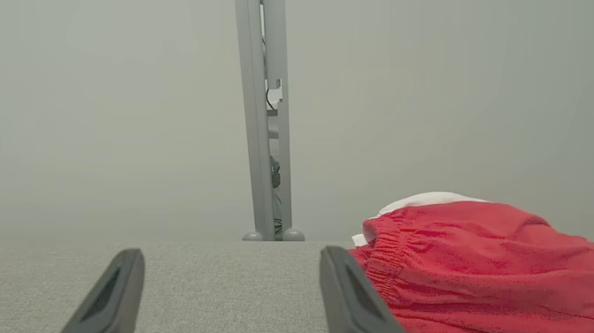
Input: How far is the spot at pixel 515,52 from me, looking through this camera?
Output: 68 cm
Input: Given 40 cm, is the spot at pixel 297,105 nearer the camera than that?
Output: no
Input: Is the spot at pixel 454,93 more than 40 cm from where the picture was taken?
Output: yes
